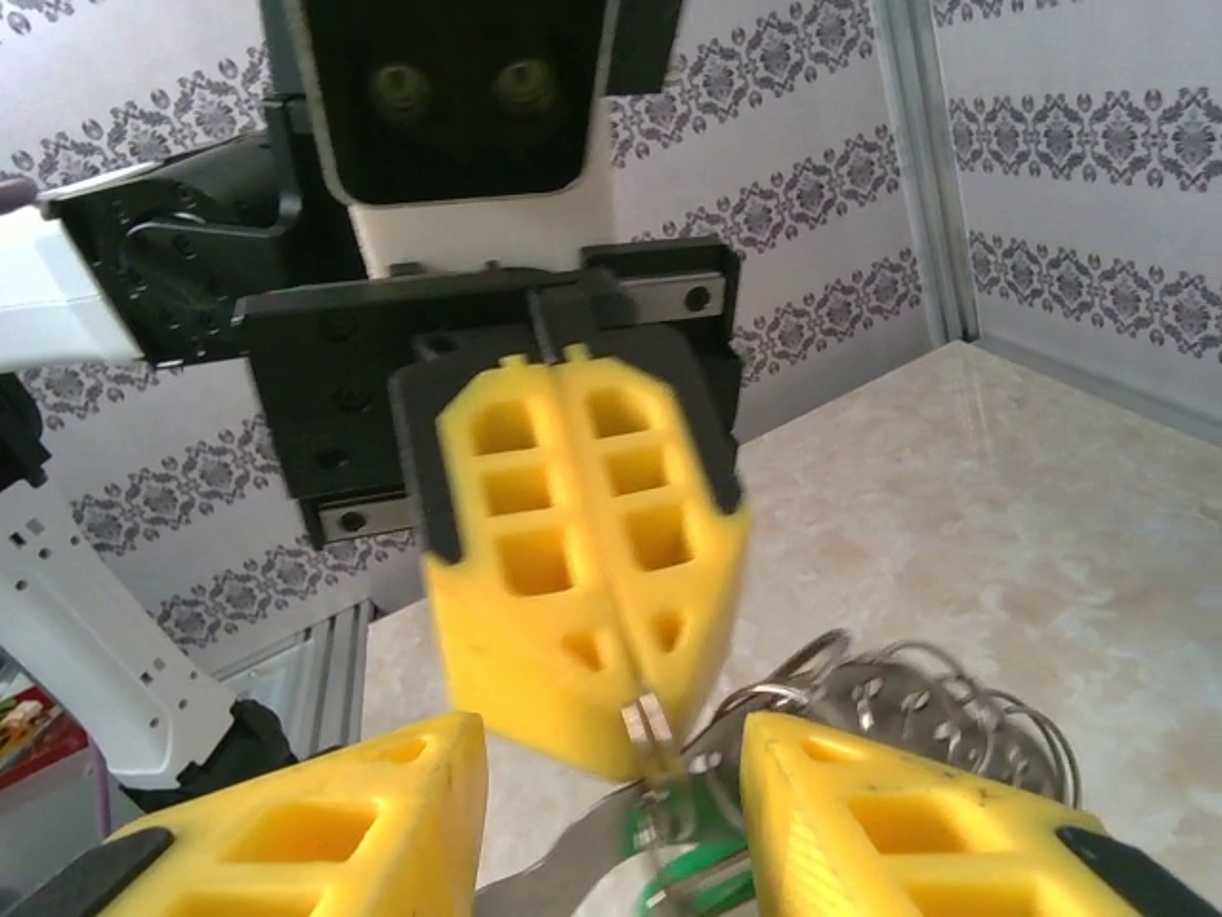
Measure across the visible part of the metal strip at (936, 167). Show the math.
Actual span ≈ 4.5 cm
Endpoints: (906, 172), (953, 165)
Span in the image = sqrt((953 - 906)^2 + (172 - 165)^2) = 48 px
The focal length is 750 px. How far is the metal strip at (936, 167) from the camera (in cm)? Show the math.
Depth = focal length * actual span / span in the image = 750 * 4.5 / 48 = 70.3 cm
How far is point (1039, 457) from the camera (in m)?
0.62
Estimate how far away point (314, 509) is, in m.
0.17
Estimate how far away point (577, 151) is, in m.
0.13
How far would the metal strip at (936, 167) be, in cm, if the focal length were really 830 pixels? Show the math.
Depth = focal length * actual span / span in the image = 830 * 4.5 / 48 = 77.8 cm
